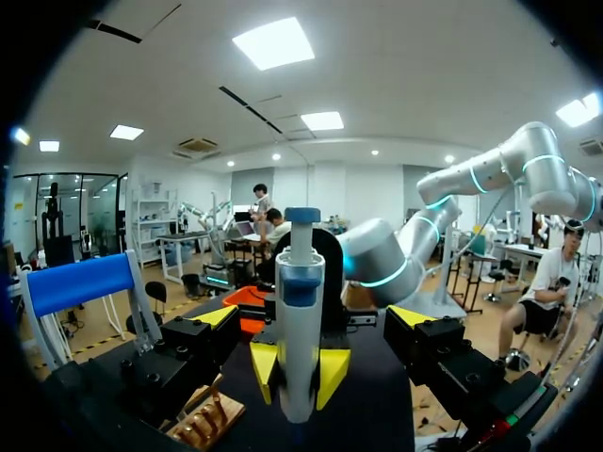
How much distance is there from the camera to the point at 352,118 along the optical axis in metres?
2.75

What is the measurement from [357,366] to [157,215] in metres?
5.14

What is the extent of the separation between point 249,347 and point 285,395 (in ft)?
1.38

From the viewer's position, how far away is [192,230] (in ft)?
15.61

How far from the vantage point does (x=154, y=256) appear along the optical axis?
3.52 metres

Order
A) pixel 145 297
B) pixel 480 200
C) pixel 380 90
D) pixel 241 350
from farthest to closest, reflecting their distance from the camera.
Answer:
pixel 480 200 > pixel 380 90 > pixel 241 350 > pixel 145 297

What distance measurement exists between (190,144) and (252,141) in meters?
1.36

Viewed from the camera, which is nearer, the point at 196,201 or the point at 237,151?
the point at 237,151

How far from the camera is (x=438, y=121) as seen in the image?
2287 mm

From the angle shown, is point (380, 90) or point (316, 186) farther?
point (316, 186)

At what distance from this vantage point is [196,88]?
5.150 feet

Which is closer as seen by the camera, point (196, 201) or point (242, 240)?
point (242, 240)

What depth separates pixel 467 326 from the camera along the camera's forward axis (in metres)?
1.51

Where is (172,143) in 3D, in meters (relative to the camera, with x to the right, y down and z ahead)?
(-2.841, -1.893, 3.075)

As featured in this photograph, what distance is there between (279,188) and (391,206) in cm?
319.9

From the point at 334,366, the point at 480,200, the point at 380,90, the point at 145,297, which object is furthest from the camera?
the point at 480,200

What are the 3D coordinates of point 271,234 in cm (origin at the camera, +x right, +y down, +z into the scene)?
(-49.7, -1.7, 251.7)

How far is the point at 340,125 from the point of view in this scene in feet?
9.66

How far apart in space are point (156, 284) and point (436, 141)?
4665 mm

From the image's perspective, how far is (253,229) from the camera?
295.0cm

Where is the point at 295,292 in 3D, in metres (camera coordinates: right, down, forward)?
(-0.006, 0.024, 0.080)

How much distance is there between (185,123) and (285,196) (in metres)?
3.60

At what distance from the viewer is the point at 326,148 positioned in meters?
4.05
